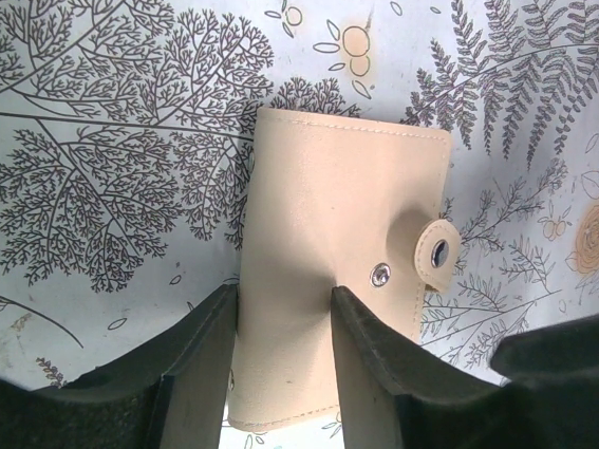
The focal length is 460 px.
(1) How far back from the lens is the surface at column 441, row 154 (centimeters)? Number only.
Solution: 16.2
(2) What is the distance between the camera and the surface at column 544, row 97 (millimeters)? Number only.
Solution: 208
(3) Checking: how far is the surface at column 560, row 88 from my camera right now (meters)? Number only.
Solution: 0.212
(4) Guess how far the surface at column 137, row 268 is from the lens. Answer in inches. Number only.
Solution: 5.2
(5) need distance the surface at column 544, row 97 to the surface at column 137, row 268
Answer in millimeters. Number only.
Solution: 189
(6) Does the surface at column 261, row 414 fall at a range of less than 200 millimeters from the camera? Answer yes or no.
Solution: Yes
